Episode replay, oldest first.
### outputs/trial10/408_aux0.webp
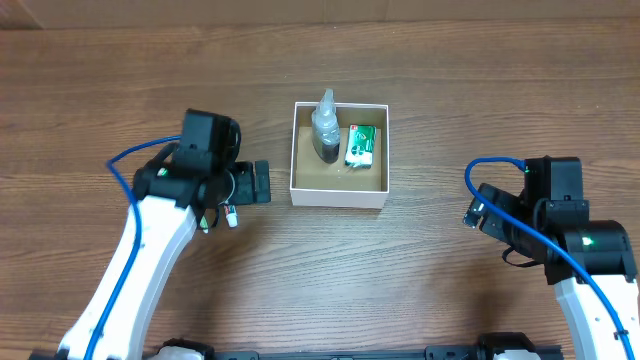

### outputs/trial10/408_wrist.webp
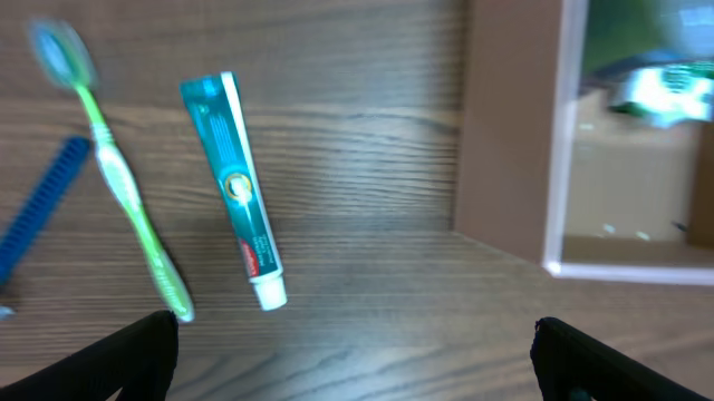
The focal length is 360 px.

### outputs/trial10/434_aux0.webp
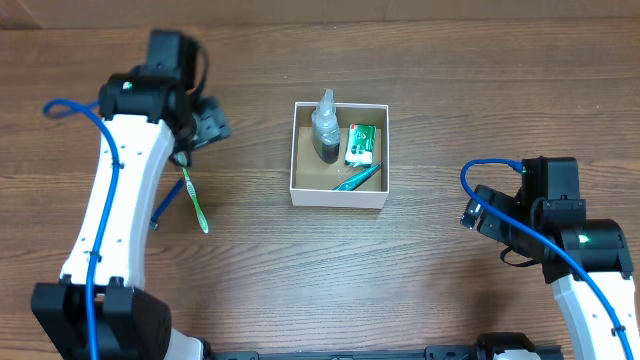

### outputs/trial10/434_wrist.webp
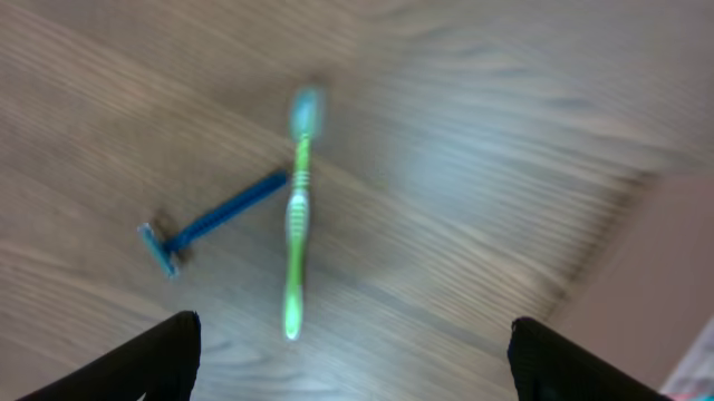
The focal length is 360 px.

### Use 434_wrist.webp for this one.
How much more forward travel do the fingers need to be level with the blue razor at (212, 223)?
16.1 centimeters forward.

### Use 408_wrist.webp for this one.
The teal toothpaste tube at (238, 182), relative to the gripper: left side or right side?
Left, I think.

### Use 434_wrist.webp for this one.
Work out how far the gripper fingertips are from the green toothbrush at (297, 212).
I'd put it at 18.1 centimeters.

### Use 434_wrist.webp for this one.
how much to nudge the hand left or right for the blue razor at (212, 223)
It comes to 10.7 centimeters left.

